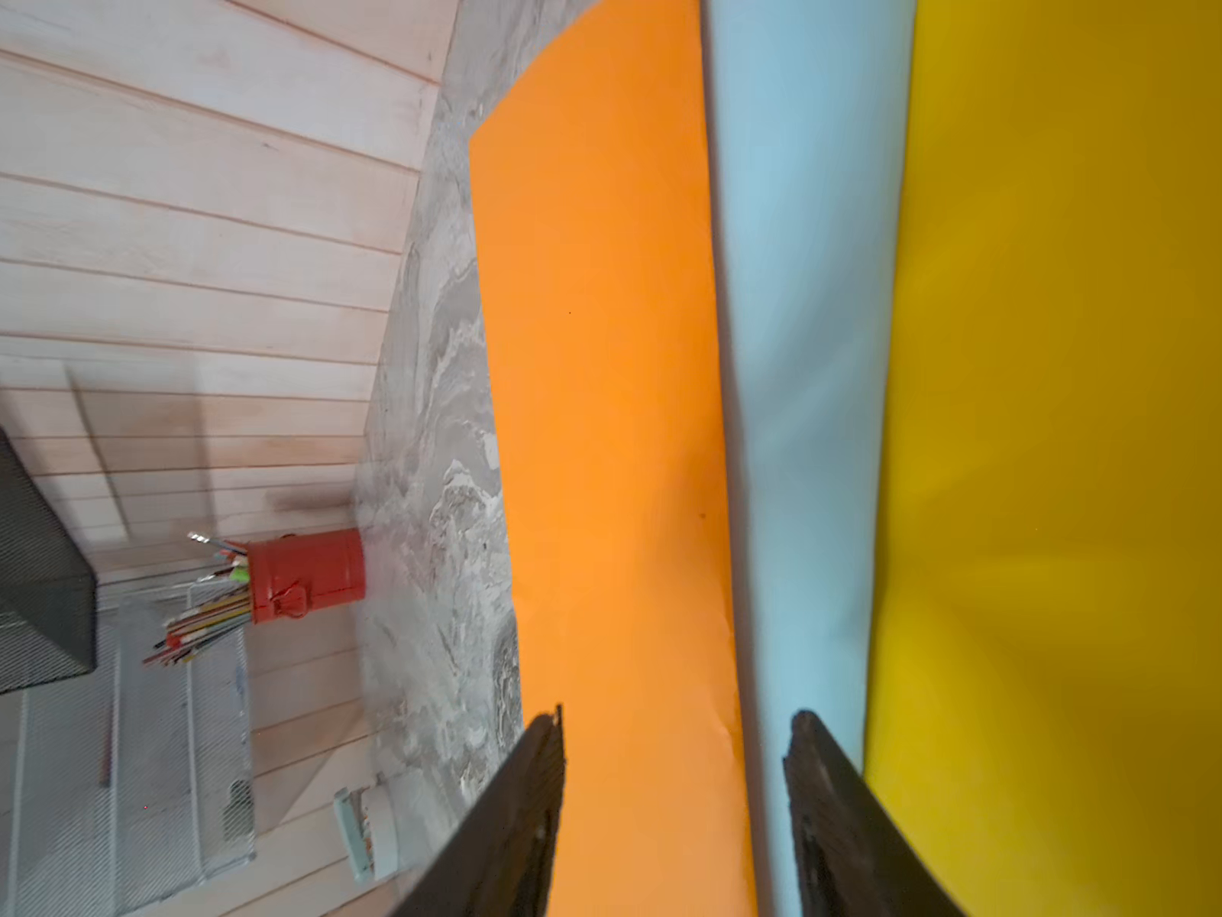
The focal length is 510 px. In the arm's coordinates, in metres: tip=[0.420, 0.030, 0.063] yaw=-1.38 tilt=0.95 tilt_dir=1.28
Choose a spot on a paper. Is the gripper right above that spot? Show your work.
Paper: at (609, 382)
Where the gripper would land: (818, 675)
Error right in the image ≈ -0.065 m
Error up in the image ≈ 0.065 m
Image right, in the arm's axes = (cos(yaw), sin(yaw)) = (cos(-1.38), sin(-1.38)) = (0.190, -0.982)
Image up, in the arm's axes = (-sin(yaw), cos(yaw)) = (0.982, 0.190)
Move = error right × image right + error up × image up = -0.065 × (0.190, -0.982) + 0.065 × (0.982, 0.190) = (0.051, 0.076) m
Goal = tip + move = (0.420, 0.030) + (0.051, 0.076) = (0.471, 0.106) m
Length of the move = √(0.051² + 0.076²) = 0.092 m
Lined up (within 0.02 m)? 0.092 ≥ 0.02, so no
